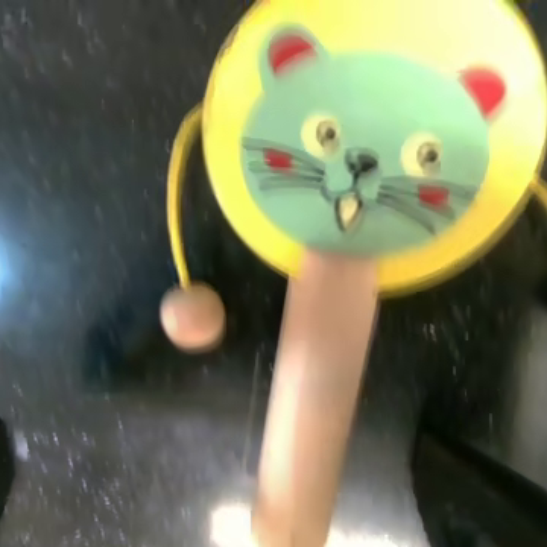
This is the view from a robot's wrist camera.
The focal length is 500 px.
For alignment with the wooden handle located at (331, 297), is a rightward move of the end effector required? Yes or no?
yes
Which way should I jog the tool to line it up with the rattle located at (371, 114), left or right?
right
